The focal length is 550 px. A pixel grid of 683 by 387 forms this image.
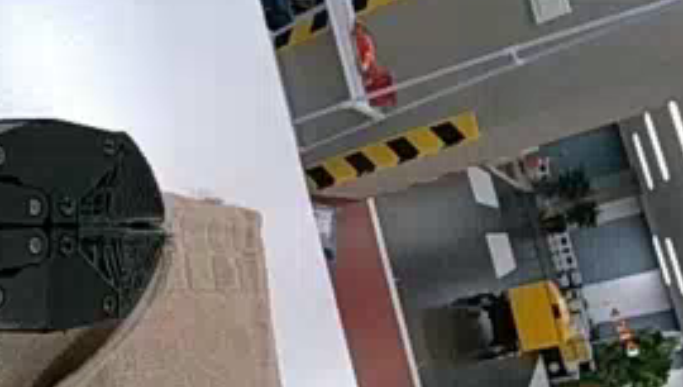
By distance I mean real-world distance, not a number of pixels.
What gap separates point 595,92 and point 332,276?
1.31 metres

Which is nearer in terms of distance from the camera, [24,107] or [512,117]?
[24,107]

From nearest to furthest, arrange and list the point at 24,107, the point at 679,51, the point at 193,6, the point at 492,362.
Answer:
the point at 24,107 → the point at 193,6 → the point at 679,51 → the point at 492,362

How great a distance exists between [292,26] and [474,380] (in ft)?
10.35

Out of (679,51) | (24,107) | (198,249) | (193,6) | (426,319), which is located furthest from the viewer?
(426,319)

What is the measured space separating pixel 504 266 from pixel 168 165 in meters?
7.26

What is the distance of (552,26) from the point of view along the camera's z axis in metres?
1.97

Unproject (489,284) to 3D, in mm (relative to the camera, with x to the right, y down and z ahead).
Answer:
(1623, 1005, 5943)

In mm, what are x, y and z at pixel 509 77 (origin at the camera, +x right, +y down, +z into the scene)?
(617, -424, 2026)

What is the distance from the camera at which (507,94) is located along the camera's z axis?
6.663ft

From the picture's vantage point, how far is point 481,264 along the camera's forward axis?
19.236ft

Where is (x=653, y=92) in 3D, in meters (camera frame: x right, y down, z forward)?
(1.245, -0.401, 2.183)

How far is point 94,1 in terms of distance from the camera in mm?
385

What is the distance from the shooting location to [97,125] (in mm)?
353

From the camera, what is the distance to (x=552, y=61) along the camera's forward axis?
196.7cm

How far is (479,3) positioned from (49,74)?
78.76 inches

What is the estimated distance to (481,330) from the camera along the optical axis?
16.023 ft

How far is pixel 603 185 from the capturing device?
550.16 inches

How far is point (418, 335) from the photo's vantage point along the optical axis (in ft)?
11.08

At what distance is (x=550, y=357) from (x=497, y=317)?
4266mm

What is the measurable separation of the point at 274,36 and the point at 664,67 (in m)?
1.52

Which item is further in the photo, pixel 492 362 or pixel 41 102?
pixel 492 362
